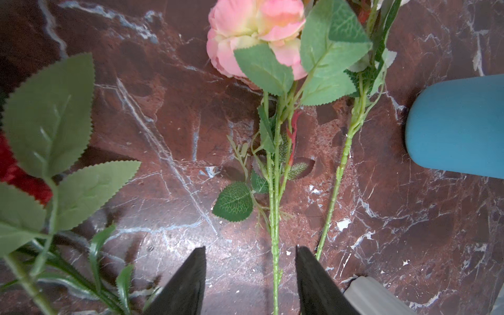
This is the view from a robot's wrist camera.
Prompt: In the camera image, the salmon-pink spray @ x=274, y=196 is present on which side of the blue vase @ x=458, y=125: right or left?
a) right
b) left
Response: b

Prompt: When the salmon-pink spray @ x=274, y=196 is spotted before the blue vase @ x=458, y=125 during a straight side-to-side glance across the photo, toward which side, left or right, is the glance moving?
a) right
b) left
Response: a

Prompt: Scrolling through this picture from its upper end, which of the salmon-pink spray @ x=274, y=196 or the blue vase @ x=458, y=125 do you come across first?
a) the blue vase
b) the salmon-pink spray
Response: a

